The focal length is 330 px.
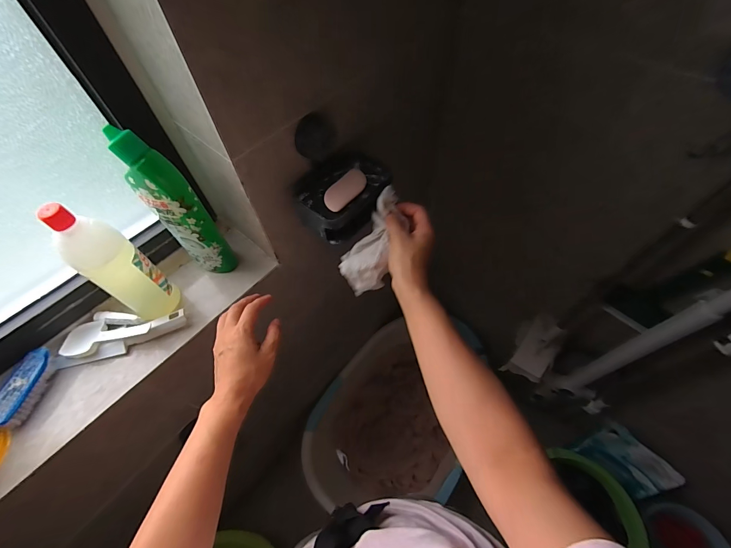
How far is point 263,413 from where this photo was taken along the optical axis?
1.10 m

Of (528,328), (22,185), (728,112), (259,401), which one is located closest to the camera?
(22,185)

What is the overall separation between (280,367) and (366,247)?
0.78 m

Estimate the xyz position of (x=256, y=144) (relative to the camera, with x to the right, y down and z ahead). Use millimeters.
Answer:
(-126, -150, 385)

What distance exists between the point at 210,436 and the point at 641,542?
129.0 cm

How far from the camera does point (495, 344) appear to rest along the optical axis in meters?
1.05

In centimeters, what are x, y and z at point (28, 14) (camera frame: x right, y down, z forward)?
(-31.0, -23.8, 30.5)

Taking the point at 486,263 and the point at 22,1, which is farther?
the point at 486,263

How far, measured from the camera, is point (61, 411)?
43.7cm

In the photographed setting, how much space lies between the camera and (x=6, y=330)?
0.42 meters

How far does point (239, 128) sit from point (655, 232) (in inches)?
25.87

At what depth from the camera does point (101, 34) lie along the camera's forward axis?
0.34 meters

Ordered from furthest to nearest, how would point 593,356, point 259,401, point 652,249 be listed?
point 259,401, point 593,356, point 652,249

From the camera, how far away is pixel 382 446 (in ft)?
4.13

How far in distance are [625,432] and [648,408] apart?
0.10 meters

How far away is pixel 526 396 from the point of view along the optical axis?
115.6 centimetres

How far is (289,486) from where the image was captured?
1096 millimetres

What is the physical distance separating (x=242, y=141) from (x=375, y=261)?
21.2 cm

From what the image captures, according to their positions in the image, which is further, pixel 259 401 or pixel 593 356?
pixel 259 401

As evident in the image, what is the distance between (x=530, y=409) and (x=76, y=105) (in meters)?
1.36

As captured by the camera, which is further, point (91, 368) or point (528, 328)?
point (528, 328)

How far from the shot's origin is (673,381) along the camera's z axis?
0.94m

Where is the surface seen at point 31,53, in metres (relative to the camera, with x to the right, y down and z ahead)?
(-0.321, -0.212, 0.320)
